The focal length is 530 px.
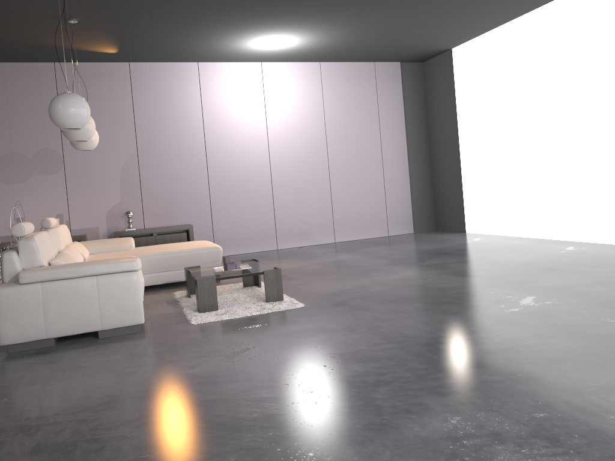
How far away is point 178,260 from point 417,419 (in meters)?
4.02

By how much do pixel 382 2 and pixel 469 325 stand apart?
4.17 meters

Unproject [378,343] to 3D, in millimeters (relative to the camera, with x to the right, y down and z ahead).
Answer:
(410, 807, 3091)

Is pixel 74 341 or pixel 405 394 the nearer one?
pixel 405 394

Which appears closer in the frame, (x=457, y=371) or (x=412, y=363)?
(x=457, y=371)

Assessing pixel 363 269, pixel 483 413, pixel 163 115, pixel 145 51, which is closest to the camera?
pixel 483 413

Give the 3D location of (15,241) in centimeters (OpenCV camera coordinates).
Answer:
(-387, 50, 706)

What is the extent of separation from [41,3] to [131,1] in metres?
0.87

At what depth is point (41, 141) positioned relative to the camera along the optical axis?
741 centimetres

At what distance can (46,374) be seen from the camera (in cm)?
302

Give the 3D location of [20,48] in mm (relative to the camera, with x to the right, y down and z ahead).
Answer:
(-3617, -1963, 6695)

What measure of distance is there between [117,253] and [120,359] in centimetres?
277

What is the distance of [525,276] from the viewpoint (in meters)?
4.68

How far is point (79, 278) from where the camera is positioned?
369 cm

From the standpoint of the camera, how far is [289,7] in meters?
6.04

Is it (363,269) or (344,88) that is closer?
(363,269)

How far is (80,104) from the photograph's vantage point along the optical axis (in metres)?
4.14

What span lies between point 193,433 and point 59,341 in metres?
2.10

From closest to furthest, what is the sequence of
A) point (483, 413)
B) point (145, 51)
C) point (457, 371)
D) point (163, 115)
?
1. point (483, 413)
2. point (457, 371)
3. point (145, 51)
4. point (163, 115)

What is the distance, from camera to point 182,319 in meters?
4.13

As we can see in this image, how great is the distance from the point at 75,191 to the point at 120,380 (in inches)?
212

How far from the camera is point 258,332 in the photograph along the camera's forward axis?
356 cm

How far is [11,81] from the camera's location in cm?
729
